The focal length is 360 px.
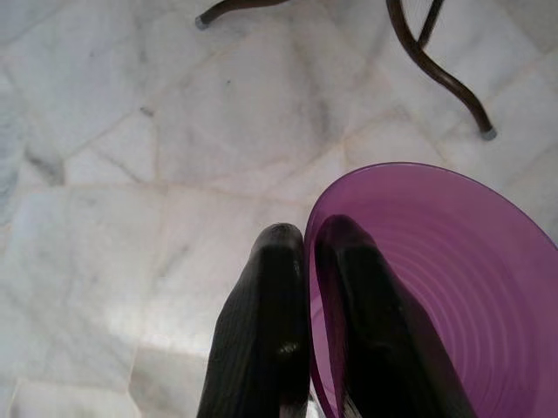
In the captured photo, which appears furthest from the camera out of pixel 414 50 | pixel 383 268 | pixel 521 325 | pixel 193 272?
pixel 193 272

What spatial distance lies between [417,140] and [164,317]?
23.61 inches

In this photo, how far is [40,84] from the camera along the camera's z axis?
79.2cm

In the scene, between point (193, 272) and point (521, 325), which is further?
point (193, 272)

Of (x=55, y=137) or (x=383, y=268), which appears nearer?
(x=383, y=268)

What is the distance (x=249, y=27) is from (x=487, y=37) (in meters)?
0.53

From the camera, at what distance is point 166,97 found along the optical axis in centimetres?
75.5

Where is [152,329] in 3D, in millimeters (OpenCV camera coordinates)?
(-246, 229, 674)

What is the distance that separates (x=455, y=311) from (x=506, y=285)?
21 mm

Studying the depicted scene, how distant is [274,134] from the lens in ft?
2.35

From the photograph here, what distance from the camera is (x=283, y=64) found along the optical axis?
0.76m

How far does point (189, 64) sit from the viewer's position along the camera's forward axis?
0.77m

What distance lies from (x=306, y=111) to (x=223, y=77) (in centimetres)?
19.4

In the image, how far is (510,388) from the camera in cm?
11.0

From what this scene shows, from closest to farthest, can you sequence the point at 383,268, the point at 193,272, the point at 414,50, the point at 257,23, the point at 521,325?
1. the point at 383,268
2. the point at 521,325
3. the point at 414,50
4. the point at 193,272
5. the point at 257,23

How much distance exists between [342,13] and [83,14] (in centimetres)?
59.1

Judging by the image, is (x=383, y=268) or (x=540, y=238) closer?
(x=383, y=268)

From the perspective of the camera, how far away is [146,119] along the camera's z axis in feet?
2.45

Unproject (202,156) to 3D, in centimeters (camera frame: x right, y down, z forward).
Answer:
(-15.8, -10.8, 71.7)

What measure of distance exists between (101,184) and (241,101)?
0.34m

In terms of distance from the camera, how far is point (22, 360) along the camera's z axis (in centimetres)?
68.0

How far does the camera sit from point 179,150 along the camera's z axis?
2.376 ft

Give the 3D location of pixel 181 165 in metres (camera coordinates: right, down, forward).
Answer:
(-0.201, -0.090, 0.717)
